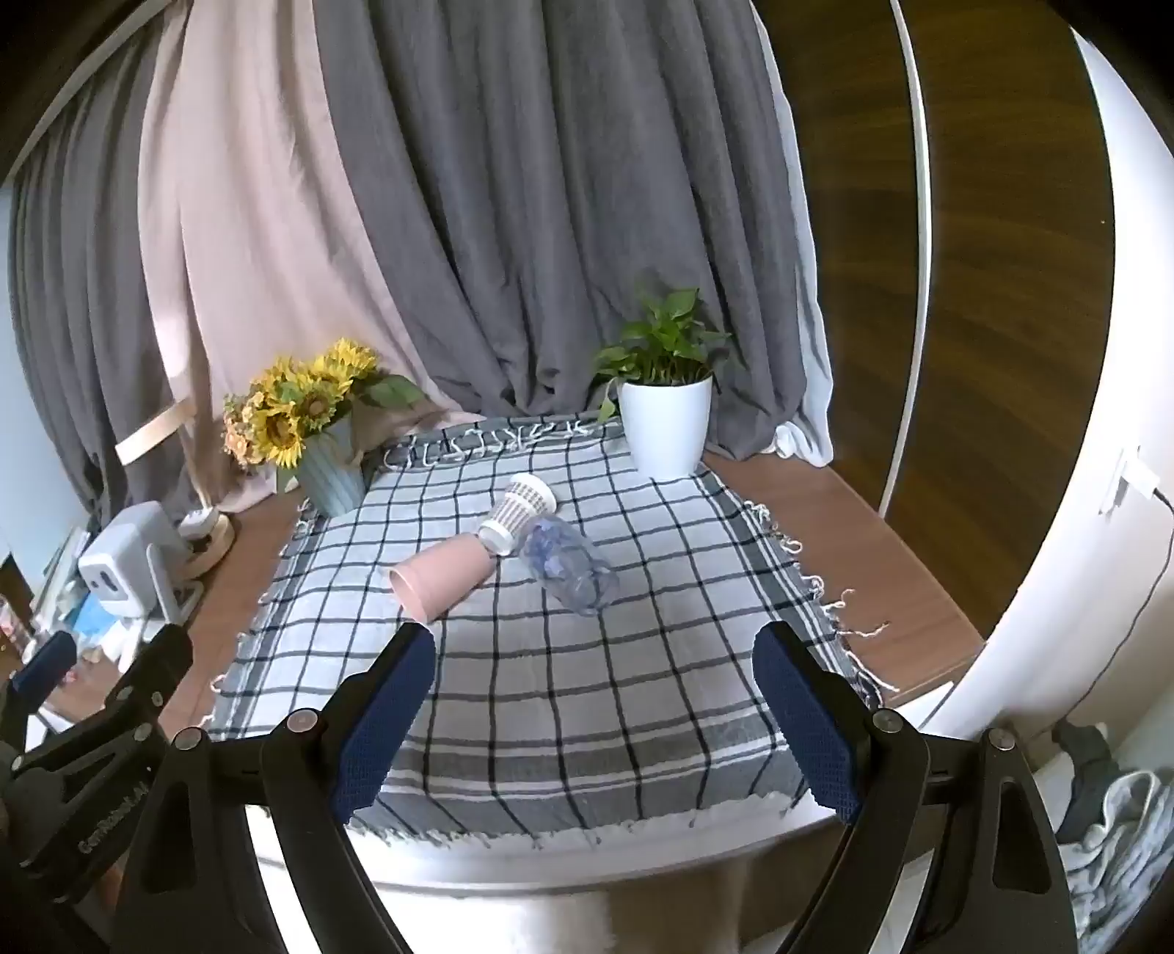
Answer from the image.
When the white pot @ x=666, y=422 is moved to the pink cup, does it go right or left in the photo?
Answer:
left
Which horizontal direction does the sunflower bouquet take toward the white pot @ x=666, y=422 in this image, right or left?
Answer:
right
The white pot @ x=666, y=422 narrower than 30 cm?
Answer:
yes
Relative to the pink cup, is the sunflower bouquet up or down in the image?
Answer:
up
